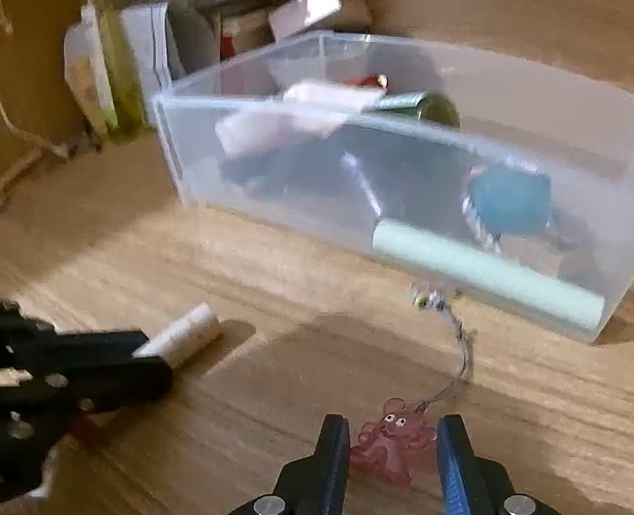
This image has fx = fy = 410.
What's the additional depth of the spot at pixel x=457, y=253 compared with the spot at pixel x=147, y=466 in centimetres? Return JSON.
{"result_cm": 3.3}
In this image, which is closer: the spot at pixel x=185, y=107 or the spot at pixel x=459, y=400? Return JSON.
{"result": "spot at pixel x=459, y=400"}
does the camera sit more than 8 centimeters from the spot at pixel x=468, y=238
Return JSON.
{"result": true}
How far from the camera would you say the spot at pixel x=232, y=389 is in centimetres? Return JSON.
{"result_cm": 15.1}
